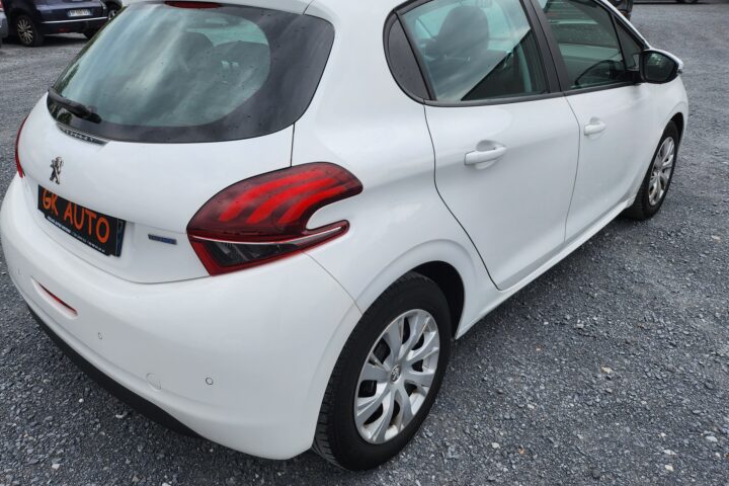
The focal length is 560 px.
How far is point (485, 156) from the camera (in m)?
1.505
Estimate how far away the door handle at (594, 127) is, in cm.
210.6
